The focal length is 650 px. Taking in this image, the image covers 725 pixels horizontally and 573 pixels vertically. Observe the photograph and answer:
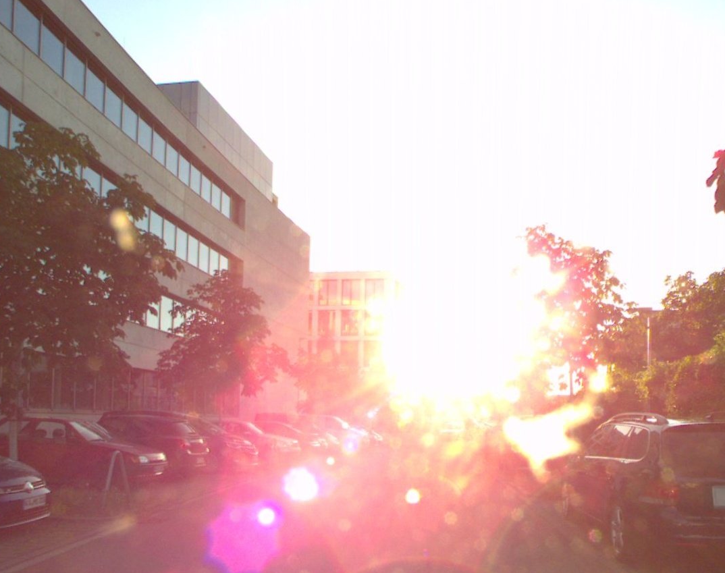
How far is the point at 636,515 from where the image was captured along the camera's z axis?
19.0 feet

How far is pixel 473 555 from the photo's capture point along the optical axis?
6.62 metres

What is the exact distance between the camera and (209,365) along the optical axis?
2112 cm

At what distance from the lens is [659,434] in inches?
234

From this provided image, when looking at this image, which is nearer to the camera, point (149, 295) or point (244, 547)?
point (244, 547)

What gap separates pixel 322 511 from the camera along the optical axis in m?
10.0

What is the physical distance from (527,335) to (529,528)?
489cm

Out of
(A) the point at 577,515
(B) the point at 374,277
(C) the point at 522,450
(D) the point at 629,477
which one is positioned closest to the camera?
(D) the point at 629,477

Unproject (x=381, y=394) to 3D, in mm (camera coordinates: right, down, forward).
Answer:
(1302, 7480, 45217)

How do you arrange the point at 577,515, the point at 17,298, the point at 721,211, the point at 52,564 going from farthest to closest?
the point at 17,298, the point at 577,515, the point at 52,564, the point at 721,211

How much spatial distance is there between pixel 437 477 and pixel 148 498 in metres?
7.76

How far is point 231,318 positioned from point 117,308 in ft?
29.1

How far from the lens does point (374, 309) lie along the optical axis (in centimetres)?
7339

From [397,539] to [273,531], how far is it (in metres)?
1.78

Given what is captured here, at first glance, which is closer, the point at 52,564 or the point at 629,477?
the point at 629,477

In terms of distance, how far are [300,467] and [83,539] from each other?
1366cm

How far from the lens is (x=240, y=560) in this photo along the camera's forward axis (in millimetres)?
6611

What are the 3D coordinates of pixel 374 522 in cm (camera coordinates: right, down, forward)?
(18, 331, 892)

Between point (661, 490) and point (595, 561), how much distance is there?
46.4 inches

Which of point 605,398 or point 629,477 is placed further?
point 605,398

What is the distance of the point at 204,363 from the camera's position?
21.1 m

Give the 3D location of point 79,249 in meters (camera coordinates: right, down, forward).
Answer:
(-4.48, -0.52, 10.77)

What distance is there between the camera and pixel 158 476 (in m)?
13.0
